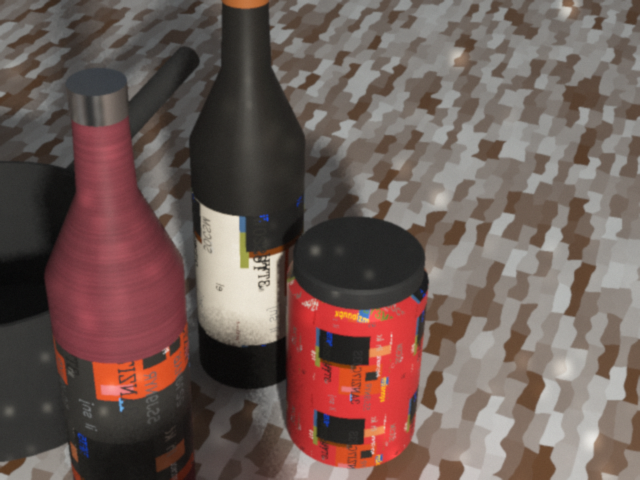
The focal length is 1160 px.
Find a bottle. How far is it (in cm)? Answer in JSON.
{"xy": [118, 305], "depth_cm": 60.7}
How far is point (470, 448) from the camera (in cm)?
79.0
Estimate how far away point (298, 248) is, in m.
0.72
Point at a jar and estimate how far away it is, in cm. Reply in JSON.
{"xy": [354, 340], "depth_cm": 70.0}
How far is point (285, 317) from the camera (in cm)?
80.8
